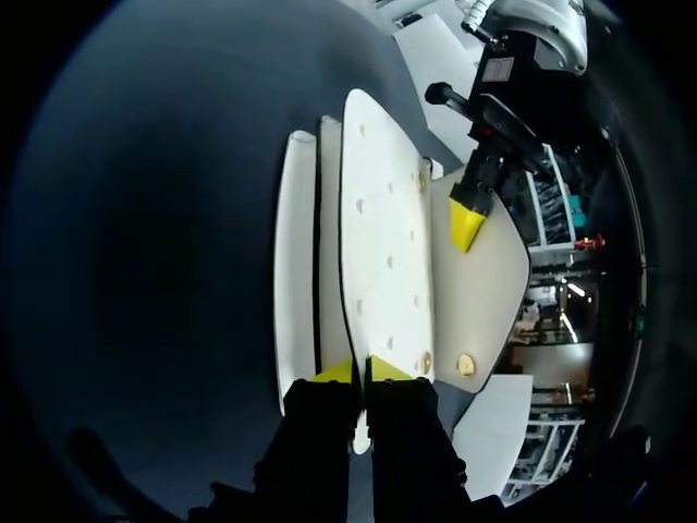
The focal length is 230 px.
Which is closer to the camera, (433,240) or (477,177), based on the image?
(477,177)

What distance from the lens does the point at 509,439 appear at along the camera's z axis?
0.26 m

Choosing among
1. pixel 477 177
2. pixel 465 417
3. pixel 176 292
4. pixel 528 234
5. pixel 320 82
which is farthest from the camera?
pixel 528 234

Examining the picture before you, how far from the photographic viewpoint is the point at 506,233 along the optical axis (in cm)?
13.5

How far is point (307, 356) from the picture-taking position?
12.8 centimetres

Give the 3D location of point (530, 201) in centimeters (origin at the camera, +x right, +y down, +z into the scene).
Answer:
(184.7, -74.8, 191.3)

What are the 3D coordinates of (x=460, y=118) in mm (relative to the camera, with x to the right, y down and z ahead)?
(175, -267, 313)

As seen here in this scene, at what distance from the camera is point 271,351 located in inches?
4.86

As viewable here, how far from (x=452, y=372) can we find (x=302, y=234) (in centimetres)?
16.5

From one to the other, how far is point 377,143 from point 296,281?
105mm

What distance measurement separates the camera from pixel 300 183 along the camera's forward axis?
0.462ft

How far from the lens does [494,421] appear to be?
32.4 centimetres

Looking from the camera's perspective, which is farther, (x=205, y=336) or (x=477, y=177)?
(x=477, y=177)

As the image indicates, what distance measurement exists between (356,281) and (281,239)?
56mm

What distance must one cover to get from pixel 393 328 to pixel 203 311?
0.11m

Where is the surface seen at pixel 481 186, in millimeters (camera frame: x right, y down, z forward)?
(87, -60, 141)

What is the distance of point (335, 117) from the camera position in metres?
0.18

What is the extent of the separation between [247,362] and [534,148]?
240mm

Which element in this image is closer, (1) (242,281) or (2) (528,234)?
(1) (242,281)

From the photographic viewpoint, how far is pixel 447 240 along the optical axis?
191 mm

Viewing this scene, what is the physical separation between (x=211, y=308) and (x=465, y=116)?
0.19 meters

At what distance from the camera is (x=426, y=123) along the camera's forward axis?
349 millimetres

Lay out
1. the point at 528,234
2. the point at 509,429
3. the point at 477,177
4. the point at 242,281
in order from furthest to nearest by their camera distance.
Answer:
the point at 528,234 > the point at 509,429 > the point at 477,177 > the point at 242,281
